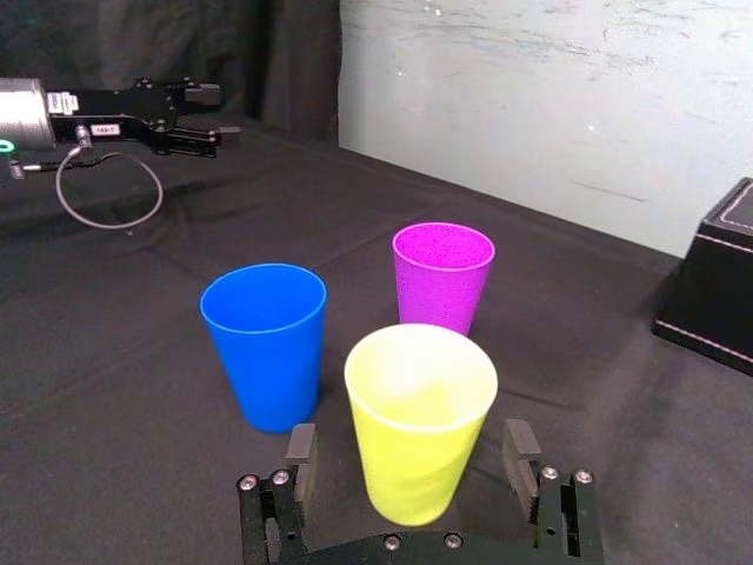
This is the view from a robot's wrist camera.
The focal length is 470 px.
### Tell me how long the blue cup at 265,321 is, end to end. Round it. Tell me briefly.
10 centimeters or so.

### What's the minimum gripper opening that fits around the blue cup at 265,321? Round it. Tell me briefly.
About 5 centimeters.

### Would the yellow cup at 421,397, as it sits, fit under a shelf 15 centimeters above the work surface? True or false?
true

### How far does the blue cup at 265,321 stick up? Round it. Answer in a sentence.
Its top is 8 centimeters up.

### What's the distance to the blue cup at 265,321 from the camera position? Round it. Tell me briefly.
About 28 centimeters from the camera.

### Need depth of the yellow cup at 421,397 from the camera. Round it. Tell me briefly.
Close to 23 centimeters.

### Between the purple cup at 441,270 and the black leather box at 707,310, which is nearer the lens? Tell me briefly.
The purple cup, it seems.

